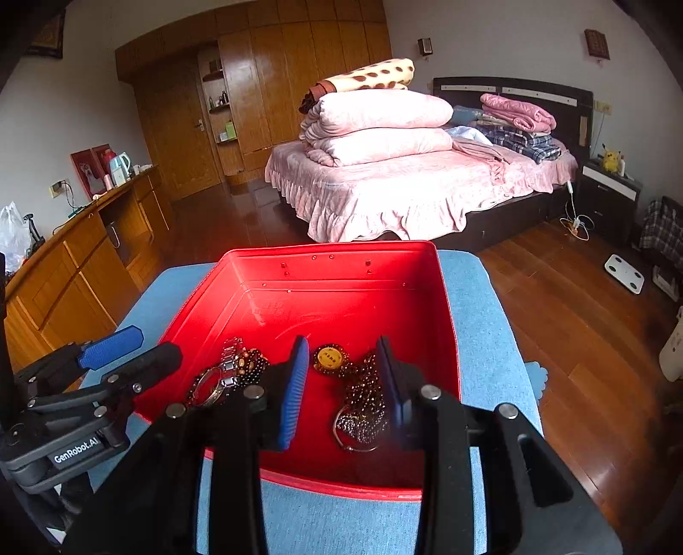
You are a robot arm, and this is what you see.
Q1. What's the z-distance of the spot at (318, 197) from the camera?
A1. Looks like 103.6 cm.

Q2. Measure the straight-line distance from the spot at (194, 377) to the spot at (171, 337).
A2. ~5.3 cm

Q3. Judging from the image, how far is the spot at (254, 211) from the spot at (301, 84)?
A3. ~183.1 cm

